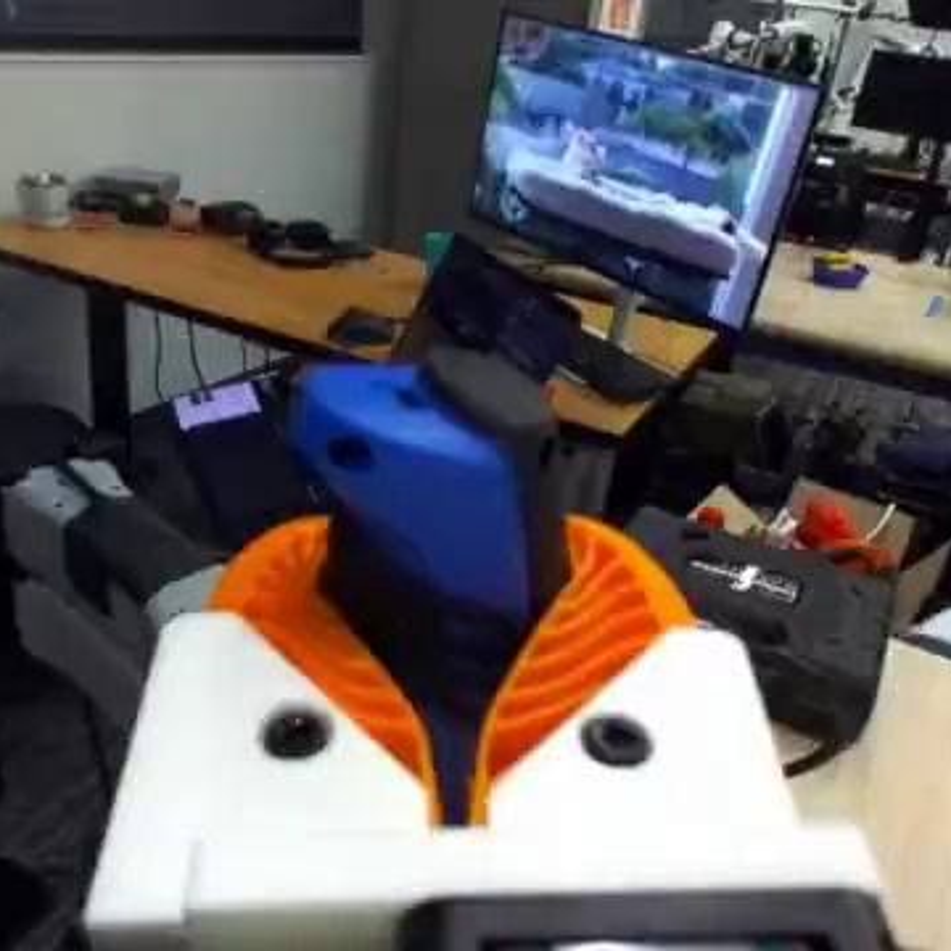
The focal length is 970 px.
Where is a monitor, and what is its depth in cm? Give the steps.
Location: (643, 141)
Opposite edges: (612, 276), (663, 51)
Size in the image = √((663 - 612)² + (276 - 51)²) = 231 px
Actual size ≈ 35.4 cm
Depth = focal length × actual size / size in the image = 970 × 35.4 / 231 = 148.6 cm
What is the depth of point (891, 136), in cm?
532.1
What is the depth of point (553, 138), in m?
1.685
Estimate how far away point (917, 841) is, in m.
0.640
